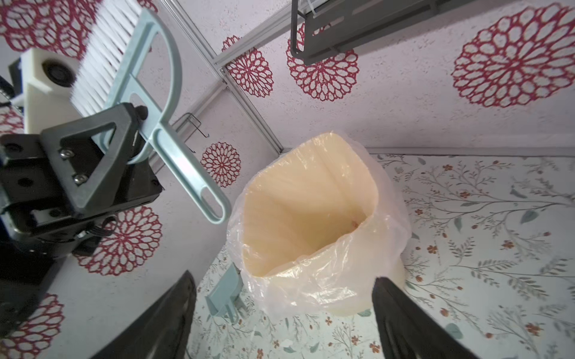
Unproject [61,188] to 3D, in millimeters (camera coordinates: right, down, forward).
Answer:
(-168, 9, 150)

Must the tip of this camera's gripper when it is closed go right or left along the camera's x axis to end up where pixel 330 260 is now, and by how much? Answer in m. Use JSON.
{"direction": "right", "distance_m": 0.049}

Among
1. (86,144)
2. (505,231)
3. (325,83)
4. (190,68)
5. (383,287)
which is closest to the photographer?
(383,287)

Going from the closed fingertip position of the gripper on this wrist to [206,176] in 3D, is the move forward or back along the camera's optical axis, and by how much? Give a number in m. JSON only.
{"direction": "forward", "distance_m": 0.037}

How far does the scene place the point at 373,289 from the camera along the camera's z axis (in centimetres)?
9.5

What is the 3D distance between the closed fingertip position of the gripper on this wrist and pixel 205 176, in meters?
0.080

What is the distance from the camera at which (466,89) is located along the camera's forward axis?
416 millimetres

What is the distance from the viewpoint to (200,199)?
0.136 m

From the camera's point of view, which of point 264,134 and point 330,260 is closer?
point 330,260

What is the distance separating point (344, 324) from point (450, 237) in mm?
263

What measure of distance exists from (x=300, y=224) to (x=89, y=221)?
34.7 cm

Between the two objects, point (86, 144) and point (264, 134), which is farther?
point (264, 134)

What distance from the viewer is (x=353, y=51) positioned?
0.472 meters

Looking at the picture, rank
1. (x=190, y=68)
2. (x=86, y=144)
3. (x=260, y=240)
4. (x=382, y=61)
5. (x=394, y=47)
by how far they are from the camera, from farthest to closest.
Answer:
(x=190, y=68) > (x=382, y=61) > (x=394, y=47) > (x=260, y=240) > (x=86, y=144)

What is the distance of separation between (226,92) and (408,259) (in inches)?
30.42

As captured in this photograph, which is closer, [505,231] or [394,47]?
[505,231]

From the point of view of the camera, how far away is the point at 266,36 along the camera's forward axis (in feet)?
1.776

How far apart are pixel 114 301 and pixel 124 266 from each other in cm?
9.9

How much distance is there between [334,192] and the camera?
1.373ft

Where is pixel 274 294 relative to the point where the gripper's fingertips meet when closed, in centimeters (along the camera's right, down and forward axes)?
(-1.3, 8.3, 14.6)

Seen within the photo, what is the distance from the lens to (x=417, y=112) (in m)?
0.505

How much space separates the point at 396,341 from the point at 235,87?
0.846m

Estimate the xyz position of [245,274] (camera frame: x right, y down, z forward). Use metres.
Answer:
(-0.053, 0.124, 0.268)

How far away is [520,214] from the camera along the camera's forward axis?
1.166 feet

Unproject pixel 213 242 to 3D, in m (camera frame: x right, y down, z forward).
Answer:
(-0.291, 0.253, 0.808)

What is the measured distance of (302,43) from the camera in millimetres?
477

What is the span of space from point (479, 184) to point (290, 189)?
39.3 cm
